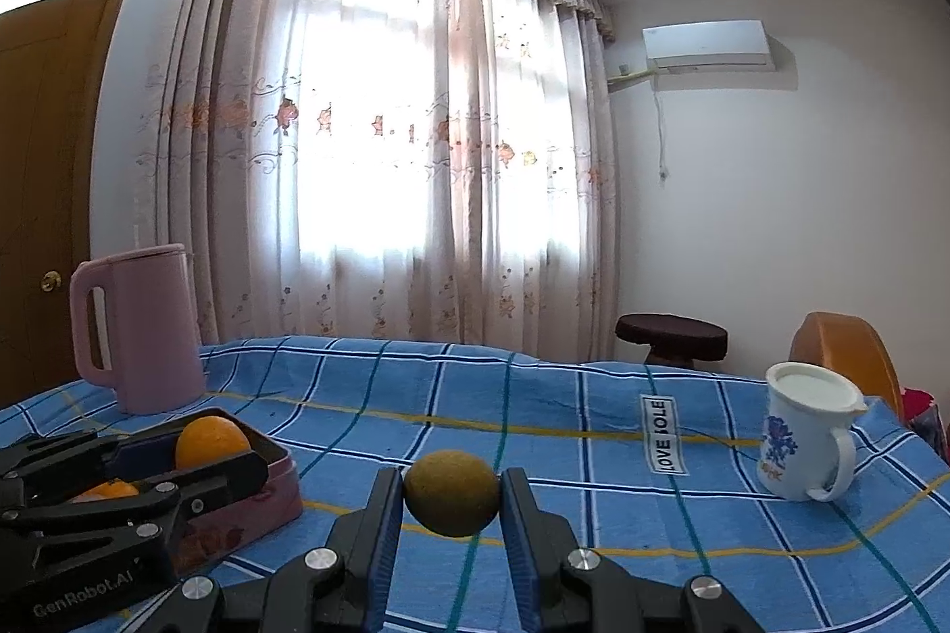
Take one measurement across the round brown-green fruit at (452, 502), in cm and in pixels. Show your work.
Physical size ≈ 2.5 cm
Opposite edges: (452, 450), (452, 537)
Apparent size = 537 - 450 = 87 px
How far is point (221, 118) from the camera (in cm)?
87.9
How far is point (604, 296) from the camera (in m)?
2.291
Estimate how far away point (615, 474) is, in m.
0.321
